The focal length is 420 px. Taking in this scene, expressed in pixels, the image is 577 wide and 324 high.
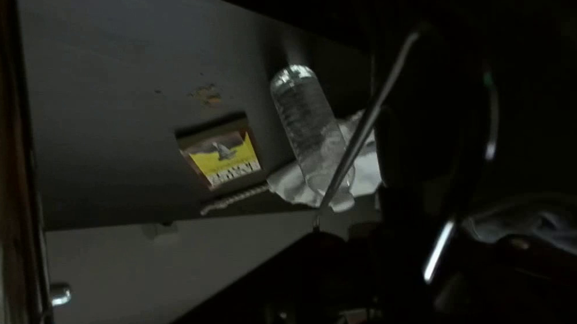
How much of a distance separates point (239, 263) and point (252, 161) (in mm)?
675

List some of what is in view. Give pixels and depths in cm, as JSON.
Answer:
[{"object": "yellow label", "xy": [226, 162], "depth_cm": 66.9}]

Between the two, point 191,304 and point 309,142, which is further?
point 191,304

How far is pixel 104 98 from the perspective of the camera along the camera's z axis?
478 millimetres

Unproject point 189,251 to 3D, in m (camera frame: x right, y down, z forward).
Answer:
(-0.280, 0.255, 1.231)

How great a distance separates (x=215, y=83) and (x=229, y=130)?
101 mm

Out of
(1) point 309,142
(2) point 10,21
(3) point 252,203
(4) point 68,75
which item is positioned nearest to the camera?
(2) point 10,21

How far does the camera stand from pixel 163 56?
0.446m

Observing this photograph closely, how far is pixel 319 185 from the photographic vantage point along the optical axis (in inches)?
19.60

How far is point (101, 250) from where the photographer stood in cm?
111.1

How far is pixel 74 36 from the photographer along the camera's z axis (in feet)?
1.278

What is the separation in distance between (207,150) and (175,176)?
0.112 metres

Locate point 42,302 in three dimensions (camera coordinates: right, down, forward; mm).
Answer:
(-98, 57, 177)

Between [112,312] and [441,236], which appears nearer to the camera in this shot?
[441,236]

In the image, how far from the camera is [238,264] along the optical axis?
128.7 cm

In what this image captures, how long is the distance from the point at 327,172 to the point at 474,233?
20.7cm

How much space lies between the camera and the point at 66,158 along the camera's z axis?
55.8 cm

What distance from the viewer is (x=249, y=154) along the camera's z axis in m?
0.671
